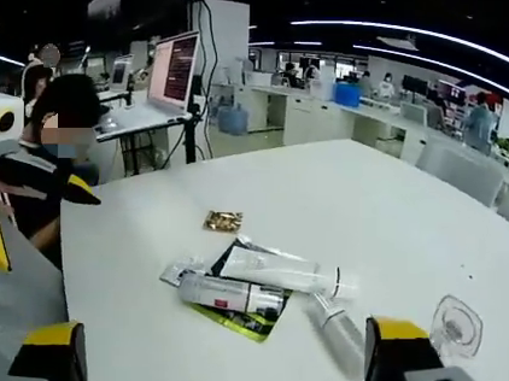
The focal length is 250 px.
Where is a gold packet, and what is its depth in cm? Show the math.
Location: (217, 221)
Endpoints: (205, 221), (240, 222)
Size in pixels = sqrt((240 - 205)^2 + (222 - 221)^2) = 35 px
Physical size: about 6.3 cm
Depth = focal length * physical size / size in pixels = 250 * 6.3 / 35 = 45.0 cm
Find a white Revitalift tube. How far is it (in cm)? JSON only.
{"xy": [300, 275], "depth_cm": 30.8}
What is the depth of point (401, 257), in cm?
36.8
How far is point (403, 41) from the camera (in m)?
3.29
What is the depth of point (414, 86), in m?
3.46
